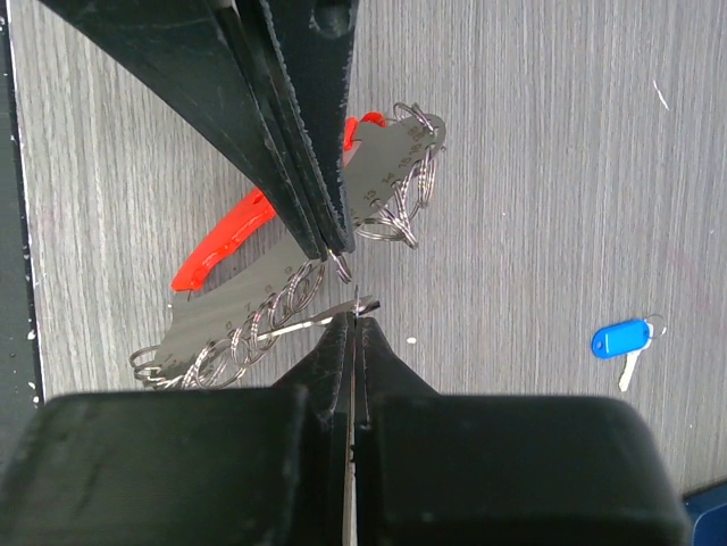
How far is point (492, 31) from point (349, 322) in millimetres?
213

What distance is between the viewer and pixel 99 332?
0.212 metres

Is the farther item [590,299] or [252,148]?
[590,299]

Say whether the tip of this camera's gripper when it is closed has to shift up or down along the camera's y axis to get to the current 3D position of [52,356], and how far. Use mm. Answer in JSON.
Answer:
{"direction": "down", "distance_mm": 22}

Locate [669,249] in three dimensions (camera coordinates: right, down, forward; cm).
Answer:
(22.1, -1.7, 32.0)

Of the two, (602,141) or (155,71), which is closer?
(155,71)

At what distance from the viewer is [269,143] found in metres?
0.096

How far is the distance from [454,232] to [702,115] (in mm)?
213

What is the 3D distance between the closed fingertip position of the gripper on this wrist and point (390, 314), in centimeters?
11.0

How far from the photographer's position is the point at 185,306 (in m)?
0.200

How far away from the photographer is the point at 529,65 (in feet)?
0.877

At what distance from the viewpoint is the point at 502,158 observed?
0.269 m

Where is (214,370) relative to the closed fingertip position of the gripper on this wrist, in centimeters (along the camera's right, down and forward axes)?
(-5.3, 1.8, 1.4)

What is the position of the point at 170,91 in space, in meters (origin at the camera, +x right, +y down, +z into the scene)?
(-0.035, -0.032, 0.079)

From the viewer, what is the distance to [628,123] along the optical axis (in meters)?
0.295

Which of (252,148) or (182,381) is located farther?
(182,381)

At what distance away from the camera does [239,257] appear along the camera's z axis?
0.227 metres

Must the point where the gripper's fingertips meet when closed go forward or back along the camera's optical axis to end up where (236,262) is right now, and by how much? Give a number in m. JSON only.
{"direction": "forward", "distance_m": 0.078}

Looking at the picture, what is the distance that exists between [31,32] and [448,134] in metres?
0.204

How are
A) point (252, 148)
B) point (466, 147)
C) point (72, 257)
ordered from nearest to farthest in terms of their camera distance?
point (252, 148)
point (72, 257)
point (466, 147)

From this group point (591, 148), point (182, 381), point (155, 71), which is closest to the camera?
point (155, 71)

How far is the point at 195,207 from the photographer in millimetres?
219

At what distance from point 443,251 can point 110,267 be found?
176 millimetres

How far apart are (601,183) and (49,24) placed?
0.315m

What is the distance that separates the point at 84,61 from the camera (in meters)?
0.197

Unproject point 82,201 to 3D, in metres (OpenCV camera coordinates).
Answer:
(-0.131, -0.033, 0.203)
